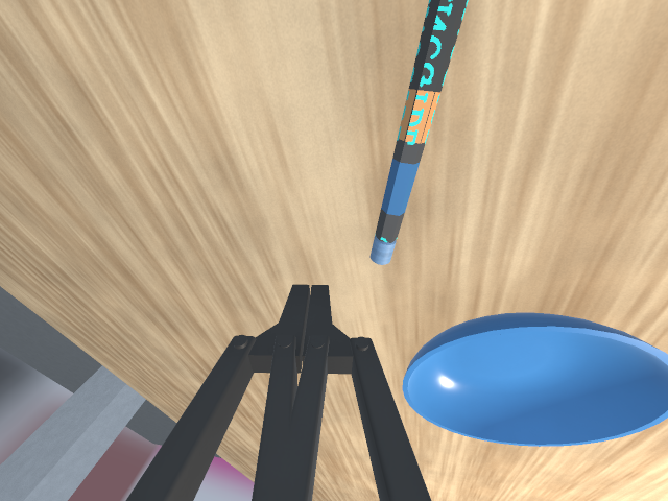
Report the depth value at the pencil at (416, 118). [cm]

7.6 centimetres

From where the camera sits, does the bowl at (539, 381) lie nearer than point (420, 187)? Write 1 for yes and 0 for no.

0

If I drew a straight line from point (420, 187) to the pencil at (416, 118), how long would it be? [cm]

2.9 centimetres

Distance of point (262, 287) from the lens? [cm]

15.3 centimetres

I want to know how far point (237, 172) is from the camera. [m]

0.110 metres

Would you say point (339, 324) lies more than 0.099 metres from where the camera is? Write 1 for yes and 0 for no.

1

